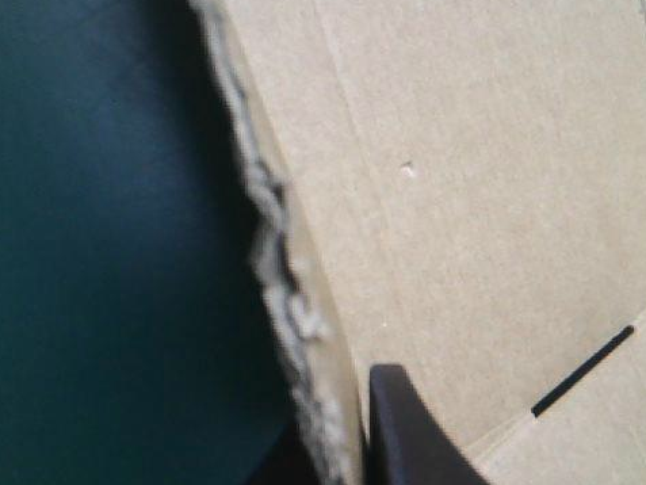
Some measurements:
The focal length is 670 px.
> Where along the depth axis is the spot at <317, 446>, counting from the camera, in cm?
approx. 8.9 centimeters
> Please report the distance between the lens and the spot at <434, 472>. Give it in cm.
approx. 8.1 centimeters
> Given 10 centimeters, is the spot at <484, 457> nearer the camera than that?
no
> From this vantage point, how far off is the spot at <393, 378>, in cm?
approx. 10.9 centimeters
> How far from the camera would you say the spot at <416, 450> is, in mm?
approx. 86 millimeters
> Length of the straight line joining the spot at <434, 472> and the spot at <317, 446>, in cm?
approx. 1.6 centimeters
